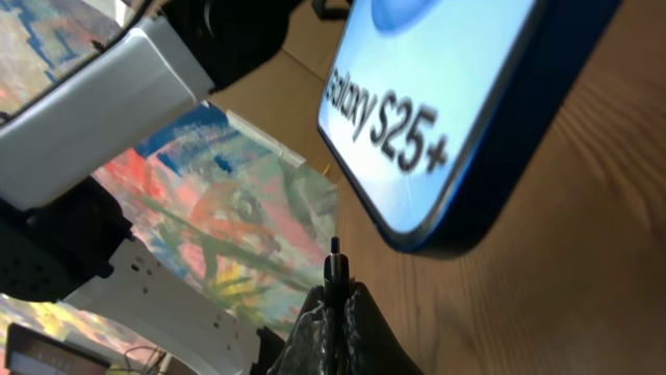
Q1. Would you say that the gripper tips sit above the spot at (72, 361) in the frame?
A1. yes

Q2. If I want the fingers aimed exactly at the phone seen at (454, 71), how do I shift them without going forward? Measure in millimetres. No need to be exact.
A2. 15 mm right, then 67 mm up

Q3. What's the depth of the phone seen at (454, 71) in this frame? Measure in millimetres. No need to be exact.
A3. 41 mm

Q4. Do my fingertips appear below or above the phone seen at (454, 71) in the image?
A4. below

